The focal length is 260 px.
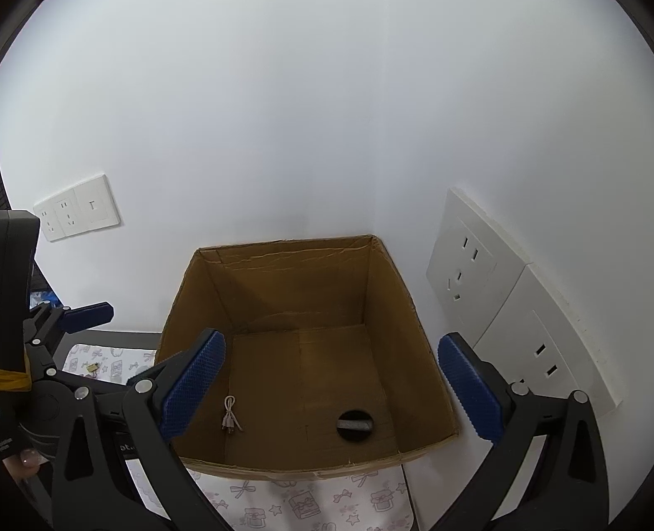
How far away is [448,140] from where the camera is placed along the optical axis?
16.0cm

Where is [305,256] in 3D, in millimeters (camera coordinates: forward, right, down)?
(377, -31, -13)

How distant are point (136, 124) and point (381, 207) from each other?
35.6cm

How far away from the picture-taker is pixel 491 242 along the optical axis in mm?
127

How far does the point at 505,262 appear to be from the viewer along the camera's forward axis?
0.383 feet

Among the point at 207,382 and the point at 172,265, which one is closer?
the point at 207,382

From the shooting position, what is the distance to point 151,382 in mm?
61

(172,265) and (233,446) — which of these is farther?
(172,265)

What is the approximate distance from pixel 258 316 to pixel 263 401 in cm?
15.3

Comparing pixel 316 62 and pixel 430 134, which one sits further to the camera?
pixel 316 62

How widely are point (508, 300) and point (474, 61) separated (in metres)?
0.145

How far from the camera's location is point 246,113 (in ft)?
0.825

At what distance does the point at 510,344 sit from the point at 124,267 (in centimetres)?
53.8

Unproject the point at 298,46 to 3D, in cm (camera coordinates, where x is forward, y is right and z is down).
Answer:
(20.5, -3.2, -24.0)

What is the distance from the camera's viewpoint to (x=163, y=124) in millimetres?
237

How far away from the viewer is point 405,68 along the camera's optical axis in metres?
0.188

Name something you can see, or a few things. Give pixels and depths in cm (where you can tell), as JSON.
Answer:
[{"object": "open cardboard box", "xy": [396, 287], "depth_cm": 29.5}, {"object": "patterned mat", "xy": [304, 508]}, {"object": "grey band", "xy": [355, 424]}, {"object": "coiled white cable", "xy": [230, 419]}]

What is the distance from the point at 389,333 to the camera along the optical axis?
33.4 cm
